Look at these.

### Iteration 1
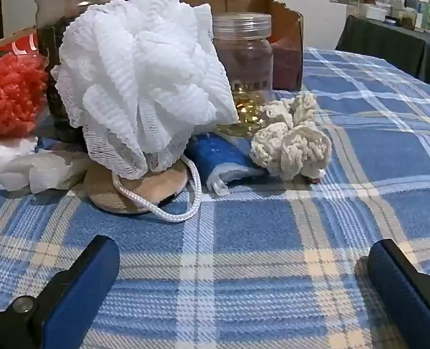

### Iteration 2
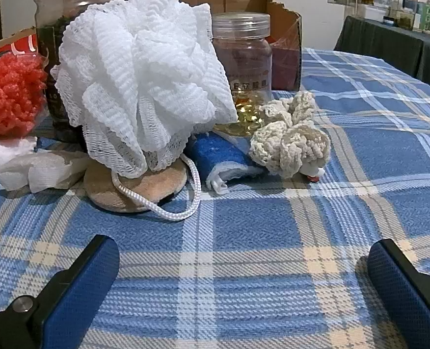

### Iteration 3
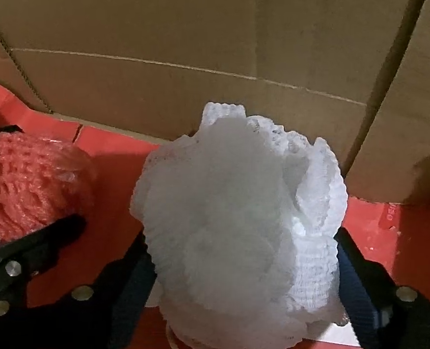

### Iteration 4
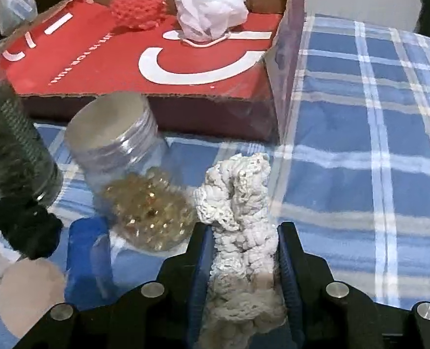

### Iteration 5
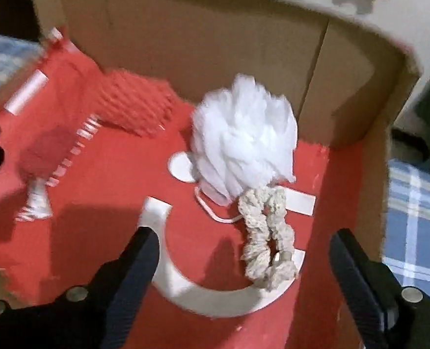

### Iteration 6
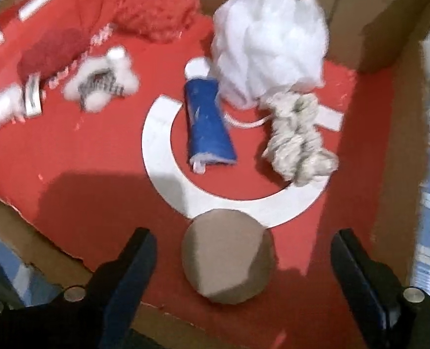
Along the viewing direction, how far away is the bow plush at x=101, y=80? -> 21.2 cm.
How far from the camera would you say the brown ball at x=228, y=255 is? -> 16.2 cm.
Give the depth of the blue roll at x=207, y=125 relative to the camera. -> 19.5 cm.
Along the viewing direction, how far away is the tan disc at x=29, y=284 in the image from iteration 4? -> 14.7 cm.
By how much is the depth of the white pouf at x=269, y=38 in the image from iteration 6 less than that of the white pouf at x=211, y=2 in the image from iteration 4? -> 10.9 cm.
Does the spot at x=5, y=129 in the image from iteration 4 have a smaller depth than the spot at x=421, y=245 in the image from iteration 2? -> No.
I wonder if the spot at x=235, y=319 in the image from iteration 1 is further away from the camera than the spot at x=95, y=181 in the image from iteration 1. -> No.
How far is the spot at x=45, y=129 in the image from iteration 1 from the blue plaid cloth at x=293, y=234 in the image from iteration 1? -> 20.0 cm.
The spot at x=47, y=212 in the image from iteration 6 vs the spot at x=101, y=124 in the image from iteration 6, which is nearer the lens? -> The spot at x=47, y=212 in the image from iteration 6.
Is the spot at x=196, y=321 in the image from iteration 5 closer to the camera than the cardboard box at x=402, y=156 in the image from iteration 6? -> No.
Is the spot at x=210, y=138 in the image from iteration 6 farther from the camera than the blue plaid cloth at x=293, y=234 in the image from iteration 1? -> Yes.
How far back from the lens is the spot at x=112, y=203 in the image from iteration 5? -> 25.5 cm.
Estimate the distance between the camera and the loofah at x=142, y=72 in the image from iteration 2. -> 12.0 cm.
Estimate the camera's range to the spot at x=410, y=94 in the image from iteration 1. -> 27.4 cm.
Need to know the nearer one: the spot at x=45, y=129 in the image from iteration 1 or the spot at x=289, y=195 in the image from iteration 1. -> The spot at x=289, y=195 in the image from iteration 1.
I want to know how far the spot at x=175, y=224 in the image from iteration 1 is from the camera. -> 12.9 cm.
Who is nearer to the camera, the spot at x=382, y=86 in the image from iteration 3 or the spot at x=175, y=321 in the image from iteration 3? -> The spot at x=382, y=86 in the image from iteration 3.
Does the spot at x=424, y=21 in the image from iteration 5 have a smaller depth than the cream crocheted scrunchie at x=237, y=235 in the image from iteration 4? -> No.
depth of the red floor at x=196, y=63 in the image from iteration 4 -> 28.9 cm.
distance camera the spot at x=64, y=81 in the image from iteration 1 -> 12.9 cm.
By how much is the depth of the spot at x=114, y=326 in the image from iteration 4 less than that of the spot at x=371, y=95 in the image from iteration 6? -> 16.5 cm.
